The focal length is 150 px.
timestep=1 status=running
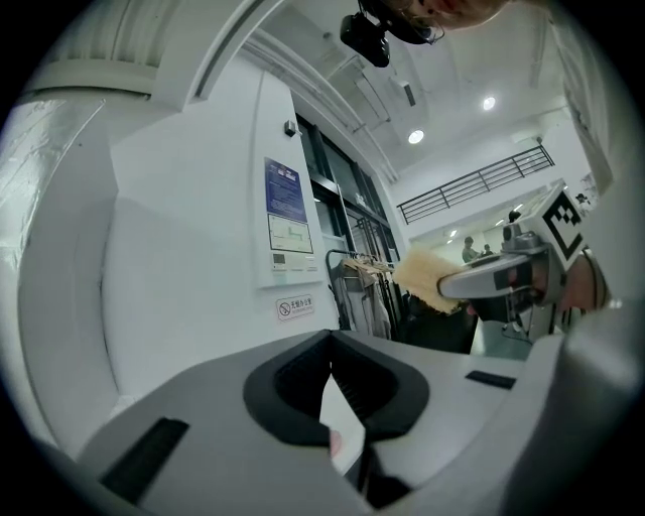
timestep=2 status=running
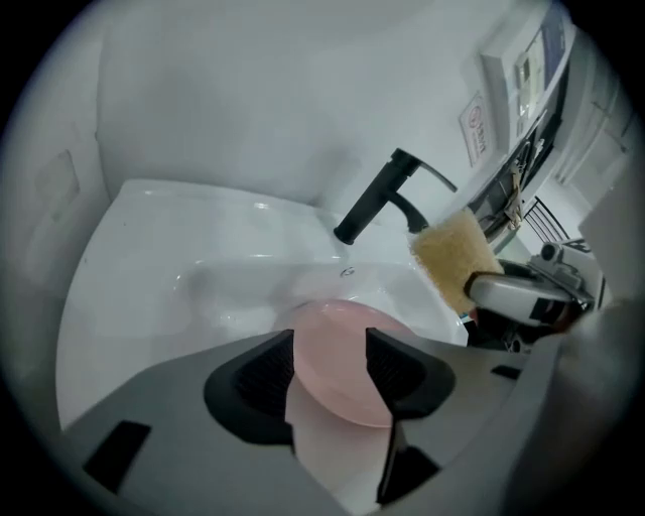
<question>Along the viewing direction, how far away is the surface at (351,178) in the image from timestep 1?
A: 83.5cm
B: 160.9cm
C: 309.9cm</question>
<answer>C</answer>
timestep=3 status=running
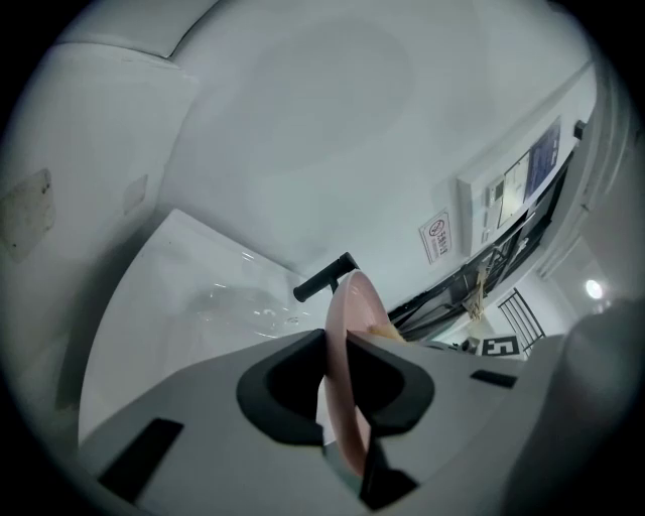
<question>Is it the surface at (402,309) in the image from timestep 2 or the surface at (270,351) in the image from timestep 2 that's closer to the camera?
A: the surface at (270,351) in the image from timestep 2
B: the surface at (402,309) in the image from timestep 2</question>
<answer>A</answer>
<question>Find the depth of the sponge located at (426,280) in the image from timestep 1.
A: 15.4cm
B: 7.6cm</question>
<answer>A</answer>
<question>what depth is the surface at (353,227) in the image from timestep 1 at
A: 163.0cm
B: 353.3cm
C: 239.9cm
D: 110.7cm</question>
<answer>C</answer>
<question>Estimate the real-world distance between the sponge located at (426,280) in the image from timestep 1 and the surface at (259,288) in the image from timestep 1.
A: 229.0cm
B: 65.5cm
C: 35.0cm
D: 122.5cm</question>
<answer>B</answer>
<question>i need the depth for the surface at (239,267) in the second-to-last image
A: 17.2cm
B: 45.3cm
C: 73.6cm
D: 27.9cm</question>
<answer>A</answer>
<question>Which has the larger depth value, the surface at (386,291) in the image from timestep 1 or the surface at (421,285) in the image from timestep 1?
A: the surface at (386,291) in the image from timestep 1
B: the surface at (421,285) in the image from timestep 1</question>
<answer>A</answer>
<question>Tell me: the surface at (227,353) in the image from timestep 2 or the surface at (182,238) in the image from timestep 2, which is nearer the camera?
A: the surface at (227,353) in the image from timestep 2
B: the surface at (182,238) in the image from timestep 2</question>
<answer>A</answer>
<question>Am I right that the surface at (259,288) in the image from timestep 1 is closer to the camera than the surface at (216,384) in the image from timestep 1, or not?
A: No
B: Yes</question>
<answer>A</answer>
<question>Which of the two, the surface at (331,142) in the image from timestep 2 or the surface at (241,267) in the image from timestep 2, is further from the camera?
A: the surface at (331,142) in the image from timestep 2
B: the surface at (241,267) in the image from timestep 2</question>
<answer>A</answer>
